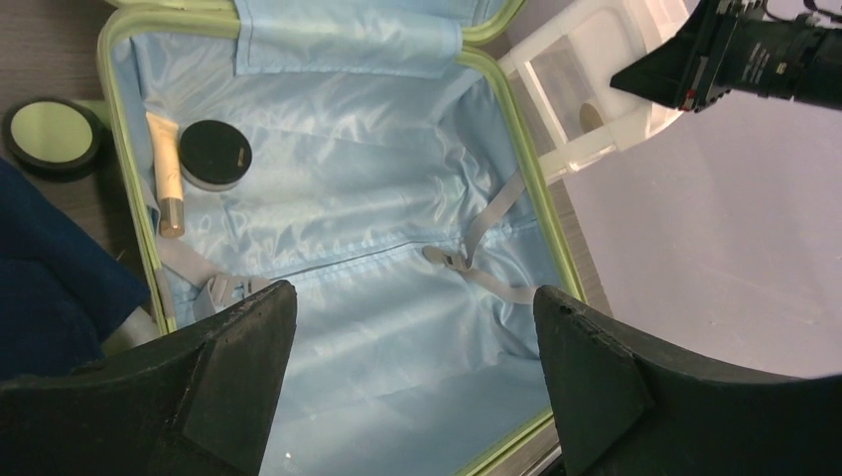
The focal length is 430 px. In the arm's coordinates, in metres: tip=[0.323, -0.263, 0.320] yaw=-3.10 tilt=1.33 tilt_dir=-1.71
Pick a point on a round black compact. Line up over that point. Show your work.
Round black compact: pixel (212, 155)
Where the gripper would land: (221, 369)
Offset right in the image ≈ -0.045 m
Offset up in the image ≈ 0.184 m
Image right, in the arm's axes = (cos(yaw), sin(yaw)) = (cos(-3.10), sin(-3.10)) = (-0.999, -0.042)
Image up, in the arm's axes = (-sin(yaw), cos(yaw)) = (0.042, -0.999)
Move = offset right * image right + offset up * image up = -0.045 * (-0.999, -0.042) + 0.184 * (0.042, -0.999) = (0.053, -0.182) m
Goal = tip + move = (0.323, -0.263) + (0.053, -0.182) = (0.376, -0.445) m
Length of the move = sqrt(0.053^2 + (-0.182)^2) = 0.190 m
Lined up before moving (within 0.02 m)? 0.190 >= 0.02, so no
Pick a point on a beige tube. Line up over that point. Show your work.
Beige tube: pixel (164, 184)
Where the gripper would land: (221, 369)
Offset right in the image ≈ -0.077 m
Offset up in the image ≈ 0.138 m
Image right, in the arm's axes = (cos(yaw), sin(yaw)) = (cos(-3.10), sin(-3.10)) = (-0.999, -0.042)
Image up, in the arm's axes = (-sin(yaw), cos(yaw)) = (0.042, -0.999)
Move = offset right * image right + offset up * image up = -0.077 * (-0.999, -0.042) + 0.138 * (0.042, -0.999) = (0.083, -0.135) m
Goal = tip + move = (0.323, -0.263) + (0.083, -0.135) = (0.406, -0.398) m
Length of the move = sqrt(0.083^2 + (-0.135)^2) = 0.158 m
Lined up before moving (within 0.02 m)? 0.158 >= 0.02, so no
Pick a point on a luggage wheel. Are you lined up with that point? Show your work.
Luggage wheel: pixel (51, 137)
Where the gripper would land: (221, 369)
Offset right in the image ≈ -0.154 m
Offset up in the image ≈ 0.151 m
Image right, in the arm's axes = (cos(yaw), sin(yaw)) = (cos(-3.10), sin(-3.10)) = (-0.999, -0.042)
Image up, in the arm's axes = (-sin(yaw), cos(yaw)) = (0.042, -0.999)
Move = offset right * image right + offset up * image up = -0.154 * (-0.999, -0.042) + 0.151 * (0.042, -0.999) = (0.160, -0.144) m
Goal = tip + move = (0.323, -0.263) + (0.160, -0.144) = (0.483, -0.407) m
Length of the move = sqrt(0.160^2 + (-0.144)^2) = 0.215 m
Lined up (within 0.02 m)? 0.215 >= 0.02, so no
